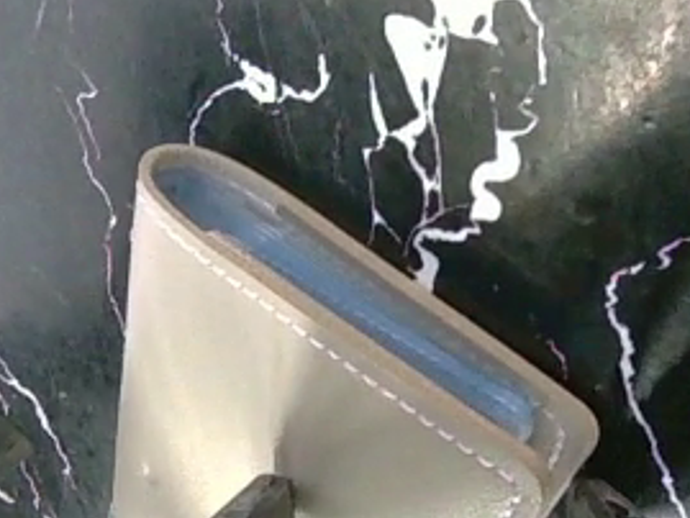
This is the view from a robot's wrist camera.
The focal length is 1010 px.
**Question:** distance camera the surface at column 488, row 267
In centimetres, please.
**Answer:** 13.8 cm

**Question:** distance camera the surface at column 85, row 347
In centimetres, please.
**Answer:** 20.4 cm

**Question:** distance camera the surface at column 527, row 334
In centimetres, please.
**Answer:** 13.9 cm

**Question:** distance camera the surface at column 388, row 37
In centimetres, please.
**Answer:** 13.2 cm

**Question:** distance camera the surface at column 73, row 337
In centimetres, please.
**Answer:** 20.5 cm

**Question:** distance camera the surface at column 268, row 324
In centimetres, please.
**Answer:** 13.7 cm

